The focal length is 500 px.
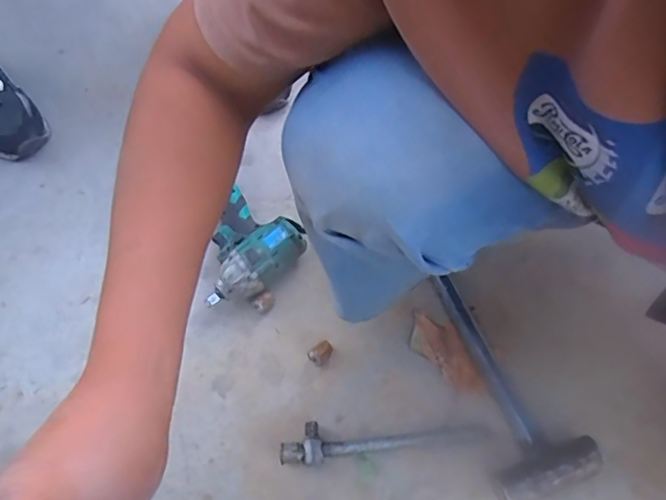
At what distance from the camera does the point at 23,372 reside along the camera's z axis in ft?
2.023

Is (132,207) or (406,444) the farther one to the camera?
(406,444)

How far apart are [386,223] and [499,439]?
380 millimetres

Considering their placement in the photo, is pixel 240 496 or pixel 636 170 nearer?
pixel 636 170

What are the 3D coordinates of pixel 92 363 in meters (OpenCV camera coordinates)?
(-0.136, 0.064, 0.281)

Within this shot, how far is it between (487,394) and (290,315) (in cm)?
25.7

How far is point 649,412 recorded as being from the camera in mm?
582

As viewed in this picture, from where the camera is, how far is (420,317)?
63.5 cm

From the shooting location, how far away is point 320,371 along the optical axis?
617 mm

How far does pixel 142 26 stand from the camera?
0.903 m

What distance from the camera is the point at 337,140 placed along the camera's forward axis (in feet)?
0.874

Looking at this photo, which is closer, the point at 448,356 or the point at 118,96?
the point at 448,356

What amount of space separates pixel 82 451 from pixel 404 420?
15.96 inches

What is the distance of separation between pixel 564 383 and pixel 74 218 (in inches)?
27.26

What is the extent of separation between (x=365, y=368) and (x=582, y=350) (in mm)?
279

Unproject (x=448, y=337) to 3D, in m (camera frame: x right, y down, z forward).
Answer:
(0.144, 0.109, 0.617)

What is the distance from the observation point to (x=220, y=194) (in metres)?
0.335

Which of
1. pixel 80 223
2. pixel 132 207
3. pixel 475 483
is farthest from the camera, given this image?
pixel 80 223

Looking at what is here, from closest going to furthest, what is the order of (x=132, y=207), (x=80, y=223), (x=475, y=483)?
(x=132, y=207), (x=475, y=483), (x=80, y=223)

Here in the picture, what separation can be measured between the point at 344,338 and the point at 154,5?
733mm

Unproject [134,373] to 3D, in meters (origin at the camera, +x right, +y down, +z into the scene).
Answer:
(-0.109, 0.068, 0.272)

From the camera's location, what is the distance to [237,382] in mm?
624

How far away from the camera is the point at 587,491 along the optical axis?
55.4cm
